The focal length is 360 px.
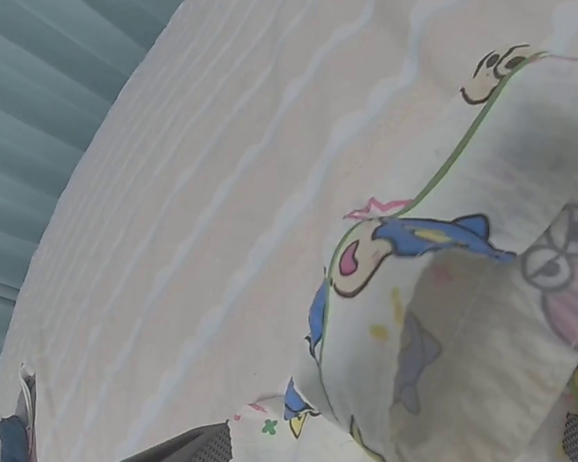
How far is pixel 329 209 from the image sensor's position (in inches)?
7.05

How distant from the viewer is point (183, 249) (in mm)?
278

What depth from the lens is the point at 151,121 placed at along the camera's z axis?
0.507 metres

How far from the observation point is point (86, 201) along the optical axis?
64.3 cm

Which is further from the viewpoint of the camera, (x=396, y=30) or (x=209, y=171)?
(x=209, y=171)

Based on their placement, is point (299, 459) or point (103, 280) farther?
point (103, 280)

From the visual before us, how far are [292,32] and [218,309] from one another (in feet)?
0.747

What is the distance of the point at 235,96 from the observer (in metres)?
0.321

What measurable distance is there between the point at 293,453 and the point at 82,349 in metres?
0.357

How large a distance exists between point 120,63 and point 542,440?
1.367 metres

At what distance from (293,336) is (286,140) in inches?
4.93

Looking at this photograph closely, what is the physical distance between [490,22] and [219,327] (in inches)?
8.66

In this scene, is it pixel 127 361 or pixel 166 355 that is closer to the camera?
pixel 166 355

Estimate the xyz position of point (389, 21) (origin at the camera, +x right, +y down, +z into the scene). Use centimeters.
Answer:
(5.6, -13.1, 19.9)

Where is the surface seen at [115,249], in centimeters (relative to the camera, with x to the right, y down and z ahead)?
(-19.9, 1.9, 40.8)

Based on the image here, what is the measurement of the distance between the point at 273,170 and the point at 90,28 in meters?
1.176

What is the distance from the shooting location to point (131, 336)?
0.977 ft

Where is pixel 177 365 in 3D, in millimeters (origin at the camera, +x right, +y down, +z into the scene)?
(-76, 86, 231)

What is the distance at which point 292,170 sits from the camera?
0.215 m

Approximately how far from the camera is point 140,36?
110.7 cm

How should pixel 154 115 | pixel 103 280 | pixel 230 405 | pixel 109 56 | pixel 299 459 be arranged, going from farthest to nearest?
pixel 109 56, pixel 154 115, pixel 103 280, pixel 230 405, pixel 299 459

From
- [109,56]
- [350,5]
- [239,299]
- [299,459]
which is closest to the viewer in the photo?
[299,459]

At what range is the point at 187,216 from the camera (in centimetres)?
29.5
